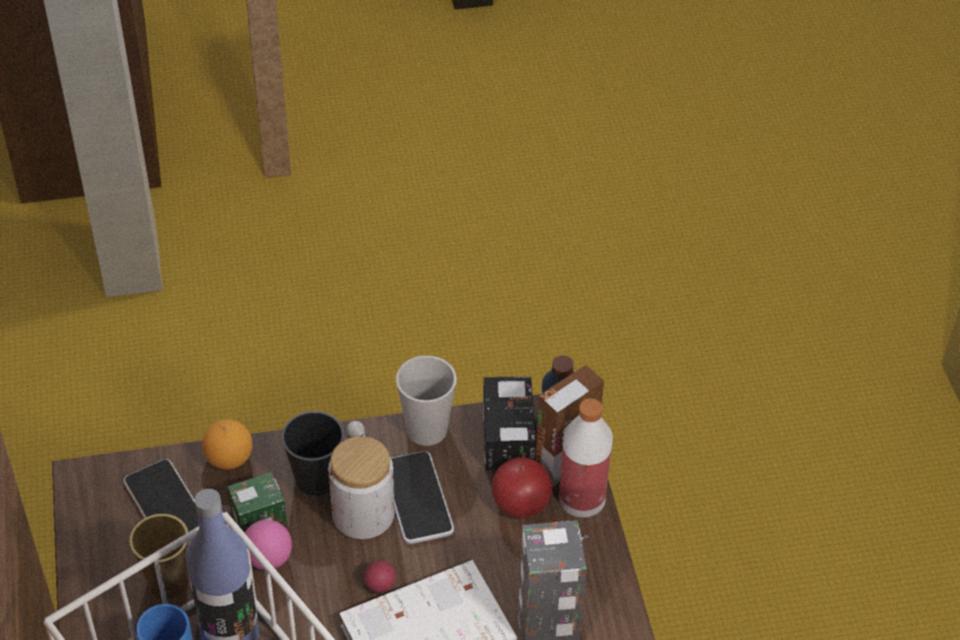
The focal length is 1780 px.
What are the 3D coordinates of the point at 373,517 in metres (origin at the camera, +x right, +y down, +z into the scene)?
(-0.143, 0.266, 2.399)

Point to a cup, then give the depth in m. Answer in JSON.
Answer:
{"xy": [153, 540], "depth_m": 2.360}

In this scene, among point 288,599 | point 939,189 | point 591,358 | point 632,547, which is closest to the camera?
point 288,599

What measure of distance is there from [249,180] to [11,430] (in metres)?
0.873

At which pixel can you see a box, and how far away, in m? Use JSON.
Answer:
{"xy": [551, 581], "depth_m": 2.191}

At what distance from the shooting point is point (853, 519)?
3618mm

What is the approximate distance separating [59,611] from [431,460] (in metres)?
0.584

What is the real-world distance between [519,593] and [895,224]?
84.93 inches

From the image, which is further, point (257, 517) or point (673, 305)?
point (673, 305)

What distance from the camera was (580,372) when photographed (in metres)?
2.417

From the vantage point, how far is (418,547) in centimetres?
243.0

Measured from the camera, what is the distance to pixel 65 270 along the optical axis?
13.256 ft

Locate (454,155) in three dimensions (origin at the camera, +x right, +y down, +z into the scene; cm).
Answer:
(-6.2, -39.8, 431.1)

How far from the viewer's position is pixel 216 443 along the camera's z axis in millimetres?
2468

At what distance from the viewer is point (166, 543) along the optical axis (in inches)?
93.34

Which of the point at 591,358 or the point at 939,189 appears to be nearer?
the point at 591,358

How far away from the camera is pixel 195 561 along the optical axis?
2170 mm

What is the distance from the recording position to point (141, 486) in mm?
2481

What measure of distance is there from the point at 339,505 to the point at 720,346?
5.576 ft
